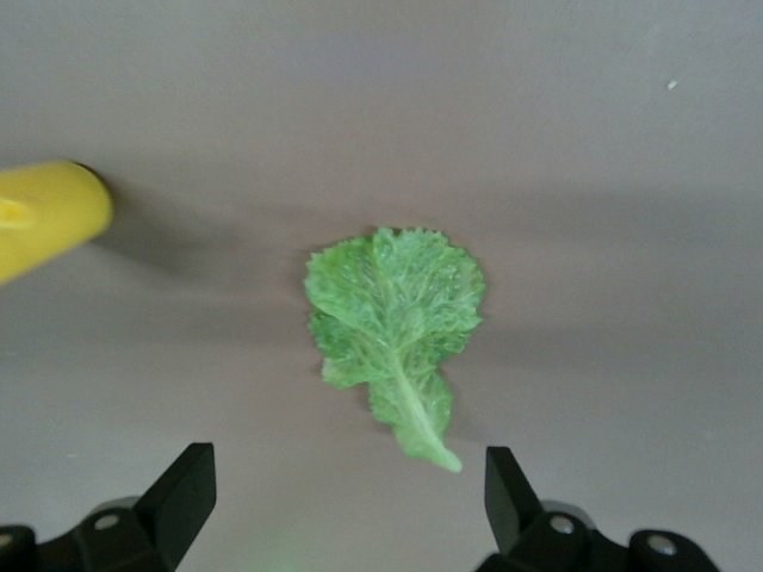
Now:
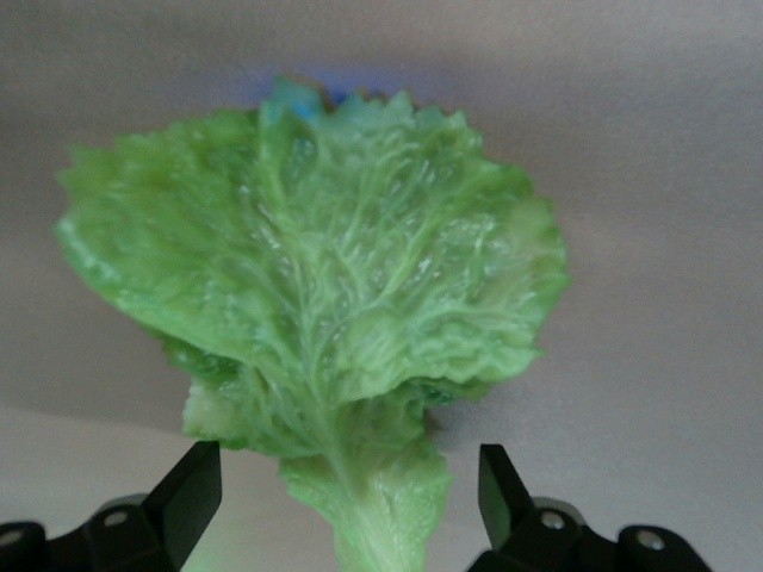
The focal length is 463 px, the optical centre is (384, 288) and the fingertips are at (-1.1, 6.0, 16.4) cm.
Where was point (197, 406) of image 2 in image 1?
[328, 370]
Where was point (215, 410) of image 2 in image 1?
[337, 371]
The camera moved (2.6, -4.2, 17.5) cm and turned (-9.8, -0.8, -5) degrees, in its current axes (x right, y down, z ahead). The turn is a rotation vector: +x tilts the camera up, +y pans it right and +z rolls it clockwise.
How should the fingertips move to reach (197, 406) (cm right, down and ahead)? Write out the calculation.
Match in image 1: (328, 370)
Lens distortion: small
Corrected for the turn = (328, 370) rotated by (9.8, 0.8, 5) degrees = (332, 285)
Parallax in x = 332 - 197 = 135 px
Pixels from centre = 332 - 384 = -52 px
Depth = (focal length * move right - pixels from centre * move ahead) / parallax = (463 * 2.6 - (-52) * 17.5) / 135 = (1203.8 - (-910)) / 135 = 2113.8 / 135 = 15.7 cm
Right of the camera = (x - centre x) * depth / focal length = (197 - 384) * 15.7 / 463 = -6.3 cm
Down from the camera = (y - centre y) * depth / focal length = (406 - 288) * 15.7 / 463 = 4.0 cm
Offset = (right, down, depth) - fingertips = (-6.3, 4.0, 15.7) - (-1.1, 6.0, 16.4) = (-5.2, -2.0, -0.7) cm
Between the fingers? no
